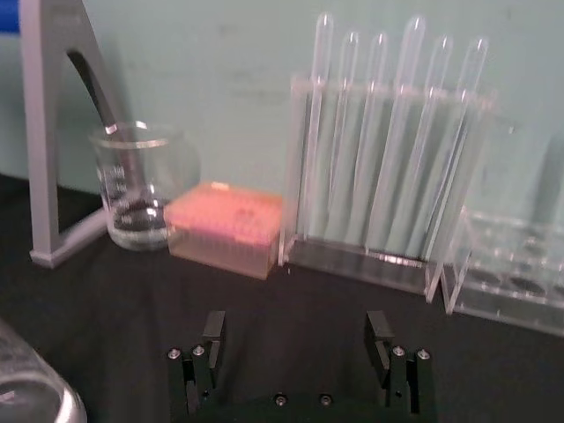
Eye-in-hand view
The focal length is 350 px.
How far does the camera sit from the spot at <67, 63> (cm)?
~42.4 cm.
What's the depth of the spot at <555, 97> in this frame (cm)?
~29.3 cm.
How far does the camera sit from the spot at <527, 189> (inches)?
~13.0 in.
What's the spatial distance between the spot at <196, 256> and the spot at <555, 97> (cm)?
~35.8 cm.
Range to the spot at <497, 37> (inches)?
~11.3 in.
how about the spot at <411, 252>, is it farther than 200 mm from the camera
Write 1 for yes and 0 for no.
1
